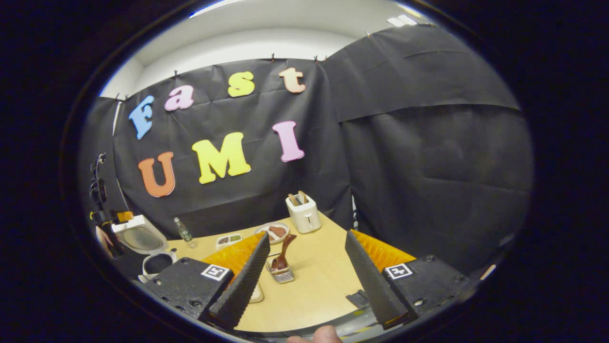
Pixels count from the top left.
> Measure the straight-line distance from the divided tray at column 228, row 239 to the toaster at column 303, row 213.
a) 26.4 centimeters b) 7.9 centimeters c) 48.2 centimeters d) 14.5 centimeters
c
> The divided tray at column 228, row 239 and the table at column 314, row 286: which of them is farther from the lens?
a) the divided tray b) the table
a
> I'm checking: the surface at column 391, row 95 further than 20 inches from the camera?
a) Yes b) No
a
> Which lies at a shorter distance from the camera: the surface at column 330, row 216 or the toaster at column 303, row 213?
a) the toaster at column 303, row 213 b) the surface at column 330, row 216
a
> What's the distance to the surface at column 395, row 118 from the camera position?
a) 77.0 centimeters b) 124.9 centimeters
a
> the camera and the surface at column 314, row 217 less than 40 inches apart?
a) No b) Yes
b
